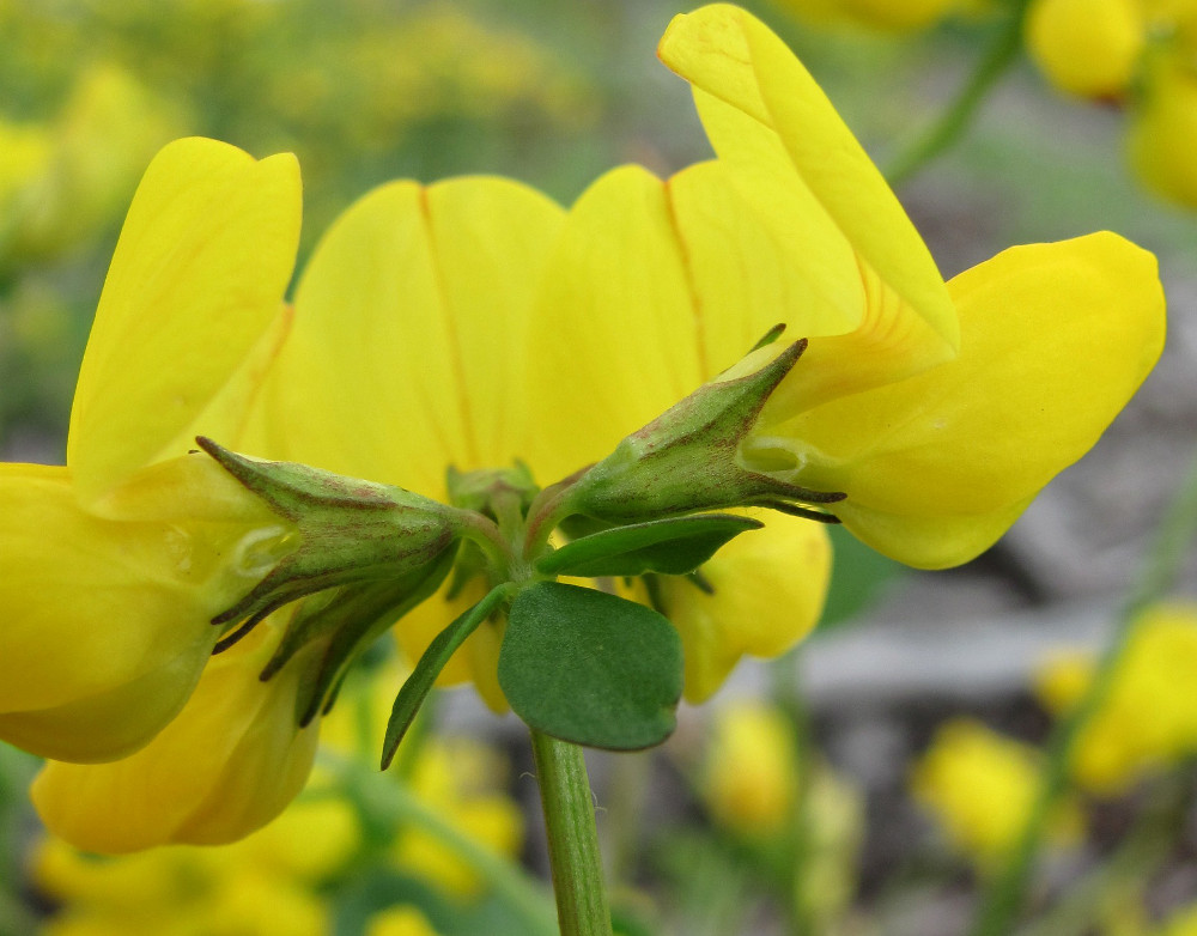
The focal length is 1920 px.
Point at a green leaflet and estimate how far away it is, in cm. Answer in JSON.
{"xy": [646, 547], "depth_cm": 5.5}
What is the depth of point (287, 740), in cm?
6.0
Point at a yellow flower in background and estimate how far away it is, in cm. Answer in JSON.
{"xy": [193, 765], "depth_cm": 5.9}
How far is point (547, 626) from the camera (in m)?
0.052
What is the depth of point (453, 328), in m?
0.069
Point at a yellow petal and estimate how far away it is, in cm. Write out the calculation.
Location: (988, 402)
Edge pixels: (840, 517), (1153, 269)
Span in pixels = √((1153 - 840)² + (517 - 269)²) = 399 px
Real span ≈ 1.2 cm
Distance from the camera = focal length × real span / span in pixels = 1920 × 1.2 / 399 = 5.8 cm
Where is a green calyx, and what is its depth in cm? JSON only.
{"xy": [698, 457], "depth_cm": 5.6}
